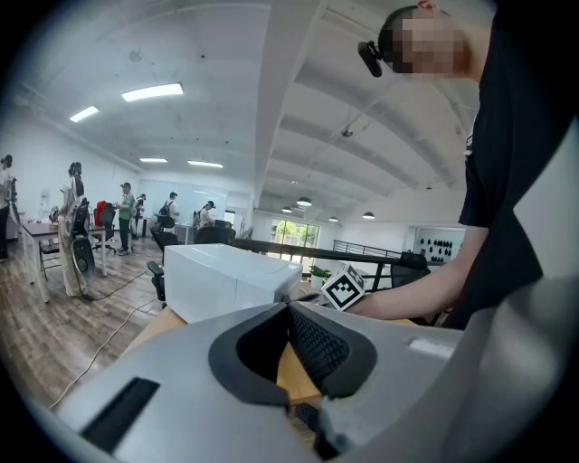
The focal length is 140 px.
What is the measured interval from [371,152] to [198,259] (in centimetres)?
406.0

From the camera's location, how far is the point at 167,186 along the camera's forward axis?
3.729 m

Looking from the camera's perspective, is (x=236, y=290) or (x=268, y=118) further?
(x=268, y=118)

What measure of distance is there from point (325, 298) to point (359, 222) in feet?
19.388

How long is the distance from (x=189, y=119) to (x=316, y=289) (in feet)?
14.026

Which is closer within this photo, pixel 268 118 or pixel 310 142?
pixel 268 118

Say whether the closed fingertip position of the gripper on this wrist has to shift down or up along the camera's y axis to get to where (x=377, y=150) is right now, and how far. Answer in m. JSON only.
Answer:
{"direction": "up", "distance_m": 2.087}

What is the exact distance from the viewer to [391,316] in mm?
237

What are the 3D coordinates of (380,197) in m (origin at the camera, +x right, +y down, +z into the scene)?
(3.624, -1.386, 4.785)

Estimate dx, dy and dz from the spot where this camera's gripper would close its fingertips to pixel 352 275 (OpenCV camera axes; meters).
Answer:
(0.126, 0.038, 0.159)

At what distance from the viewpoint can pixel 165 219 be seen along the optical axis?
1299mm

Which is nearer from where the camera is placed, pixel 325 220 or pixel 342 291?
pixel 342 291

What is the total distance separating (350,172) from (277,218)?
10.046 ft

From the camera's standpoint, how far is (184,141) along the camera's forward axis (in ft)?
10.113

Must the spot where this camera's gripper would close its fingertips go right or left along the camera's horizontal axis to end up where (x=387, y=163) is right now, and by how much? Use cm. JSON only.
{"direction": "right", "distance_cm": 273.5}

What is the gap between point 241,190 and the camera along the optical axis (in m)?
4.626

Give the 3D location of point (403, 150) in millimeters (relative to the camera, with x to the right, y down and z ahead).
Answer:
(2761, -1977, 2432)

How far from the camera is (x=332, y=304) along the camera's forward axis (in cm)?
26.3

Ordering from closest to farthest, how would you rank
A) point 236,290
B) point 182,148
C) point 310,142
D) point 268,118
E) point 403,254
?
1. point 236,290
2. point 268,118
3. point 403,254
4. point 310,142
5. point 182,148

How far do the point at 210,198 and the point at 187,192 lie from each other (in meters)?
0.851

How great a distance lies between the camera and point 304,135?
2719 millimetres

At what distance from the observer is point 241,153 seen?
3.811 m

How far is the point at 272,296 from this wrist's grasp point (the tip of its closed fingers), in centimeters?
18.2

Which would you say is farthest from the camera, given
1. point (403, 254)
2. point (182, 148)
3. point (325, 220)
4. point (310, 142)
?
point (325, 220)

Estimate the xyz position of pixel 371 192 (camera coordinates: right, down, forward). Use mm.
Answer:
(3076, -1510, 4586)

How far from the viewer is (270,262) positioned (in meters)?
0.490

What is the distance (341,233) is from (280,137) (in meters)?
4.466
